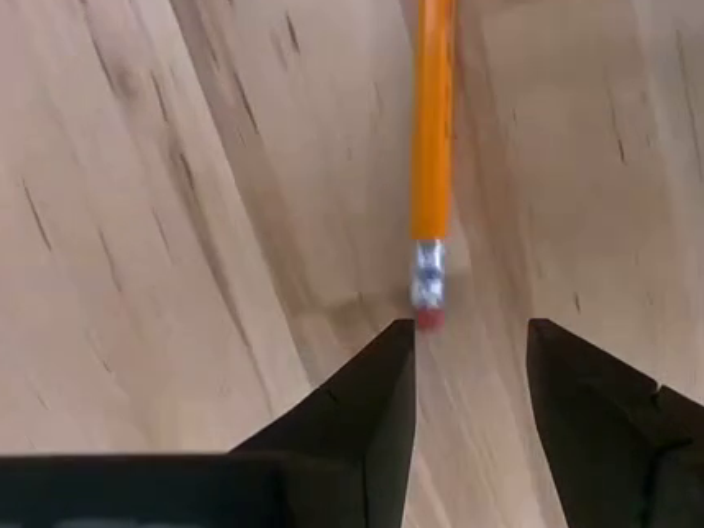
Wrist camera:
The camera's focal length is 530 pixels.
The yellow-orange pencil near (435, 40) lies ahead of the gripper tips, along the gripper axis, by 0.013 m.
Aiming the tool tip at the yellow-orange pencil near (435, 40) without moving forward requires 0.009 m to the left and 0.057 m up.
